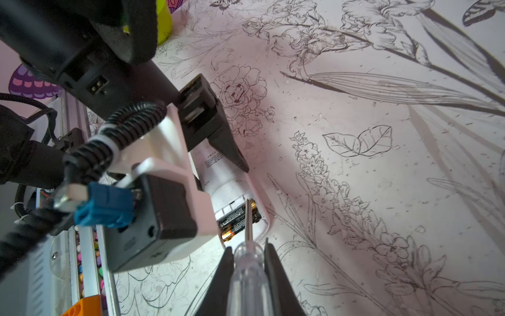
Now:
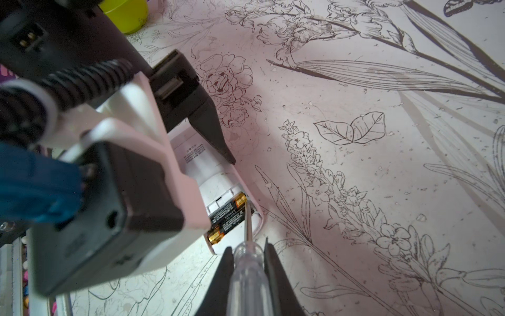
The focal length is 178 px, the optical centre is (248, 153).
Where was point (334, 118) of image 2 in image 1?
[342, 130]
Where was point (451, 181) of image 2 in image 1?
[453, 196]
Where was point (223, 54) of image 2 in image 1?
[239, 66]
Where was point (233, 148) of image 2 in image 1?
[247, 156]
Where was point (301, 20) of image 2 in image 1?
[314, 31]
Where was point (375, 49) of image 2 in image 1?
[388, 61]
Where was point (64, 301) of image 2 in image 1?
[110, 279]
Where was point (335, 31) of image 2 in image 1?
[348, 43]
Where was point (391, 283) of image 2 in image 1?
[387, 287]
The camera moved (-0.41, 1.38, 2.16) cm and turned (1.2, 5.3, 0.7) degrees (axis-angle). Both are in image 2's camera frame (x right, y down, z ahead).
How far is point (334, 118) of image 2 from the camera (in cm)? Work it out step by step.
In image 1: (342, 130)
Lens distortion: small
Without the rotation = (342, 130) rotated by (-1.2, -5.3, -0.7) degrees = (321, 134)
Shift in y = 134 − 118 = 16 px
Pixels from centre = 134 − 153 = -19 px
Depth = (focal length × move down − pixels from centre × move ahead) / shift = (178 × 1.38 − (-19) × 2.16) / 16 = (245.64 − (-41.04)) / 16 = 286.68 / 16 = 17.9 cm
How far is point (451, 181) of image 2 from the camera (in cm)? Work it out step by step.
In image 1: (453, 196)
Lens distortion: small
Without the rotation = (453, 196) rotated by (-1.2, -5.3, -0.7) degrees = (420, 194)
Shift in x = 420 − 451 = -31 px
Pixels from centre = 420 − 248 = 172 px
Depth = (focal length × move right − pixels from centre × move ahead) / shift = (178 × (-0.41) − 172 × 2.16) / (-31) = (-72.98 − 371.52) / (-31) = -444.5 / (-31) = 14.3 cm
